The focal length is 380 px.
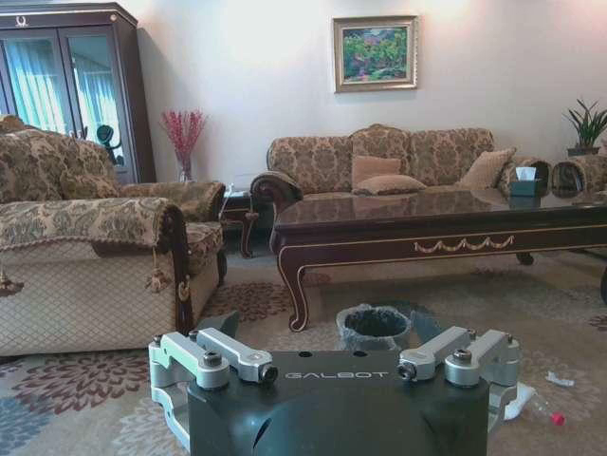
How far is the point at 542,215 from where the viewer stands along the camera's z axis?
164.7 cm

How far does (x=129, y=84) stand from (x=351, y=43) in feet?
6.647

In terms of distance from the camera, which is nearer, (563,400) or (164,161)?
(563,400)

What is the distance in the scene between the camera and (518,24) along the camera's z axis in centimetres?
347.9

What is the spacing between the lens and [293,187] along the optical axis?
2886mm

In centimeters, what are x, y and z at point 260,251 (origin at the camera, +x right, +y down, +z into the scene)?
(-38.9, 15.5, 323.4)

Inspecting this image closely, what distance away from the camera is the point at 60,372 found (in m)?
1.484

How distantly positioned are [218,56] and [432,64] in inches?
79.48

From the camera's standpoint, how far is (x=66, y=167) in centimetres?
180.0

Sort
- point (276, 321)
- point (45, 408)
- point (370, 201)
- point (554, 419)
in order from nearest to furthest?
point (554, 419)
point (45, 408)
point (276, 321)
point (370, 201)

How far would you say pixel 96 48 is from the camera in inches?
120.86

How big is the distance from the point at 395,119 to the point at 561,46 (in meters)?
1.709

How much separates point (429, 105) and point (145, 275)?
314.7 centimetres

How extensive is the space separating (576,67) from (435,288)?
118.35 inches

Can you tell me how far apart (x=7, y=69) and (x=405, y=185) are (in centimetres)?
339.2

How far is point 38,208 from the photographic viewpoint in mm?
1354

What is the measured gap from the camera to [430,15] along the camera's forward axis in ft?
11.319

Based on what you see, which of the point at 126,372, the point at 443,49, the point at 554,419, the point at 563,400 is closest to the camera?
the point at 554,419

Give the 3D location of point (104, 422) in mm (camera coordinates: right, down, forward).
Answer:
(-645, 607, 1189)

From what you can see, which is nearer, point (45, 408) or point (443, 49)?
point (45, 408)

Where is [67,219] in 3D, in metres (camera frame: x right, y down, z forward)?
(-0.841, -0.047, 1.311)

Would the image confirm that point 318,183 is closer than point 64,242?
No

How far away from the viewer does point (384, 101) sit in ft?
11.798
